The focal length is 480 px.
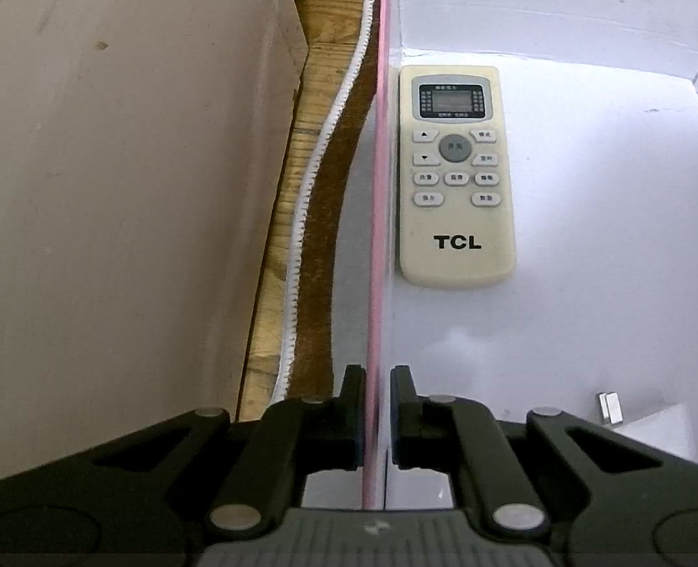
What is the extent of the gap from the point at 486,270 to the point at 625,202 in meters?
0.091

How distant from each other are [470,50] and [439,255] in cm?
12.5

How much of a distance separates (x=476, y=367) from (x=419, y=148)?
0.352ft

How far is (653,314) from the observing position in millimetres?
211

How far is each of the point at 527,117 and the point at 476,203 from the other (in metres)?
0.066

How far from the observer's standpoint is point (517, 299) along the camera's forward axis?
222 mm

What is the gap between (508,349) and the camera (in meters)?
0.219

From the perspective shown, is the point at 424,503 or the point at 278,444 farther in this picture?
the point at 424,503

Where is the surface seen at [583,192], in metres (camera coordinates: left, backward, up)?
(-0.121, -0.227, 0.047)

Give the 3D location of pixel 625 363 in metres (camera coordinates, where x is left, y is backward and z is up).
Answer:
(-0.136, -0.209, -0.041)

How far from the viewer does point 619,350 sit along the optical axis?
0.691 feet

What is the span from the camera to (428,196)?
0.221m

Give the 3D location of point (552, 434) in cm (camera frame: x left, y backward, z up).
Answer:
(-3.8, -8.2, -2.8)

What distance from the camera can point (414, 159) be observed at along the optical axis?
0.737ft

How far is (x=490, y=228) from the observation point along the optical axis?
8.54 inches

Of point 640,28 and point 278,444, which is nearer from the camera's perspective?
point 278,444

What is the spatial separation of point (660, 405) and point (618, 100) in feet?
0.559

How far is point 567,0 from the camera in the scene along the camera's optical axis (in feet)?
0.650

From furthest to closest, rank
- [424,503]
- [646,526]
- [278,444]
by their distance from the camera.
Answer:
[424,503], [278,444], [646,526]

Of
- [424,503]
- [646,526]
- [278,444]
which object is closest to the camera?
[646,526]

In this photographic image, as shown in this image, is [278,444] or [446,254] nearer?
[278,444]

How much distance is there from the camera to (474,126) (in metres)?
0.225
